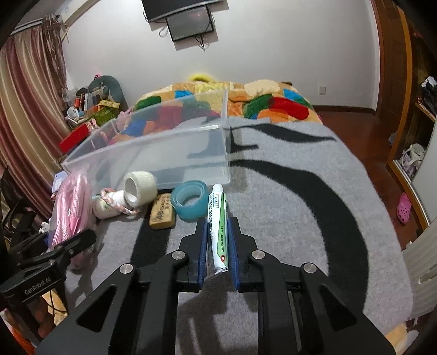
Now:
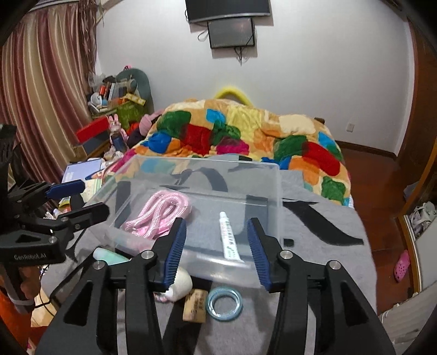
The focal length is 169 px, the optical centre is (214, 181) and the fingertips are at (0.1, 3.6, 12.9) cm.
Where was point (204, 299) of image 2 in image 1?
[170, 197]
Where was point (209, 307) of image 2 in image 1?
[174, 202]
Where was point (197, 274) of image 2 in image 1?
[165, 184]
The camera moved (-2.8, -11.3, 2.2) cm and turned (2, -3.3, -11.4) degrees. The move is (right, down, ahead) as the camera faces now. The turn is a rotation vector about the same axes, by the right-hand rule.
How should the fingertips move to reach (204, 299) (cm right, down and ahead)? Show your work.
Same point in image 1: (170, 197)
Lens distortion: too large to triangulate
Depth: about 15.2 cm
Right of the camera: about -1.1 cm
Down from the camera: about 12.9 cm
Offset = (right, down, depth) - fingertips = (-1.1, 12.9, 15.2) - (0.1, 3.6, 12.9) = (-1.2, 9.3, 2.3) cm
If I closed now, would that point be between the fingertips? no
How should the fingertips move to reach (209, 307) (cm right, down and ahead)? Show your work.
Same point in image 1: (174, 202)
Lens distortion: too large to triangulate
Depth: about 14.2 cm
Right of the camera: about -0.6 cm
Down from the camera: about 13.3 cm
Offset = (right, down, depth) - fingertips = (-0.6, 13.3, 14.2) - (0.1, 3.6, 12.9) = (-0.7, 9.7, 1.3) cm
If I closed now, would that point be between the fingertips? no
